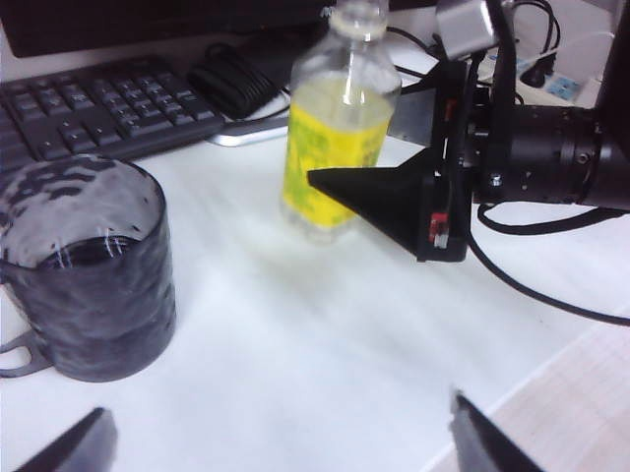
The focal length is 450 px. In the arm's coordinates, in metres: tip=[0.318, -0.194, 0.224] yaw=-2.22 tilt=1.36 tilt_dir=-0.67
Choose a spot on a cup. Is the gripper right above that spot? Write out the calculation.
Cup: pixel (86, 267)
Spot straight below the gripper: below the image
Gap right in the image: about -0.081 m
Gap up in the image: about 0.079 m
Image right, in the arm's axes = (cos(yaw), sin(yaw)) = (cos(-2.22), sin(-2.22)) = (-0.605, -0.797)
Image up, in the arm's axes = (-sin(yaw), cos(yaw)) = (0.797, -0.605)
Move = gap right * image right + gap up * image up = -0.081 * (-0.605, -0.797) + 0.079 * (0.797, -0.605) = (0.112, 0.017) m
Target = tip + move = (0.318, -0.194) + (0.112, 0.017) = (0.430, -0.177) m
Distance to move = sqrt(0.112^2 + 0.017^2) = 0.113 m
Lined up (within 0.02 m)? 0.113 >= 0.02, so no
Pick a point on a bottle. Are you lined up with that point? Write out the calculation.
Bottle: pixel (346, 79)
Spot straight below the gripper: below the image
Gap right in the image: about 0.021 m
Gap up in the image: about 0.213 m
Image right, in the arm's axes = (cos(yaw), sin(yaw)) = (cos(-2.22), sin(-2.22)) = (-0.605, -0.797)
Image up, in the arm's axes = (-sin(yaw), cos(yaw)) = (0.797, -0.605)
Move = gap right * image right + gap up * image up = 0.021 * (-0.605, -0.797) + 0.213 * (0.797, -0.605) = (0.157, -0.146) m
Target = tip + move = (0.318, -0.194) + (0.157, -0.146) = (0.475, -0.340) m
Distance to move = sqrt(0.157^2 + (-0.146)^2) = 0.214 m
Lined up (within 0.02 m)? 0.214 >= 0.02, so no
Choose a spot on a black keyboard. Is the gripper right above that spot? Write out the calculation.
Black keyboard: pixel (125, 110)
Spot straight below the gripper: below the image
Gap right in the image: about -0.150 m
Gap up in the image: about 0.305 m
Image right, in the arm's axes = (cos(yaw), sin(yaw)) = (cos(-2.22), sin(-2.22)) = (-0.605, -0.797)
Image up, in the arm's axes = (-sin(yaw), cos(yaw)) = (0.797, -0.605)
Move = gap right * image right + gap up * image up = -0.150 * (-0.605, -0.797) + 0.305 * (0.797, -0.605) = (0.334, -0.065) m
Target = tip + move = (0.318, -0.194) + (0.334, -0.065) = (0.652, -0.259) m
Distance to move = sqrt(0.334^2 + (-0.065)^2) = 0.340 m
Lined up (within 0.02 m)? 0.340 >= 0.02, so no
